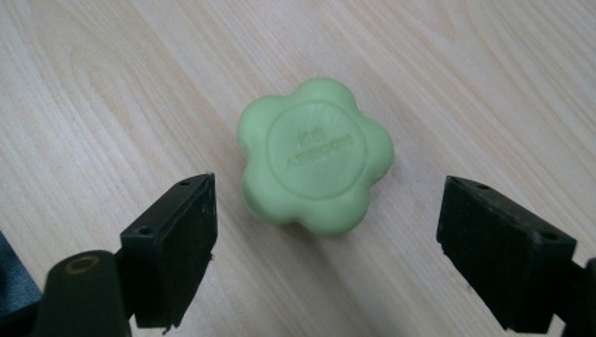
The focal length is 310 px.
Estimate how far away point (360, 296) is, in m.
0.144
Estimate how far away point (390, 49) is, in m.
0.164
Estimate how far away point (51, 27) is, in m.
0.150
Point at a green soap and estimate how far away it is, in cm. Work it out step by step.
Pixel: (316, 149)
Edge pixels: (315, 79), (315, 232)
Size in pixels = 232 - 79 = 153 px
Real size: about 6.2 cm
Depth = focal length * real size / size in pixels = 310 * 6.2 / 153 = 12.6 cm
